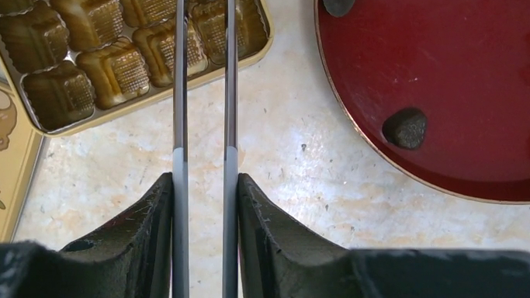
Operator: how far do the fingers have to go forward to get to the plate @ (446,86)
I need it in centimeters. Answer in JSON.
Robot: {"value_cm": 11.7}
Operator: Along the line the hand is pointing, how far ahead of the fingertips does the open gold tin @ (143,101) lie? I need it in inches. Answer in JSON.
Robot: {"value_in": 3.3}
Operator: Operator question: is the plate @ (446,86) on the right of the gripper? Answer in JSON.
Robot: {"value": true}
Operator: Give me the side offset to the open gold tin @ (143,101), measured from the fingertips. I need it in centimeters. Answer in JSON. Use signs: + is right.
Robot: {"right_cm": -4.6}
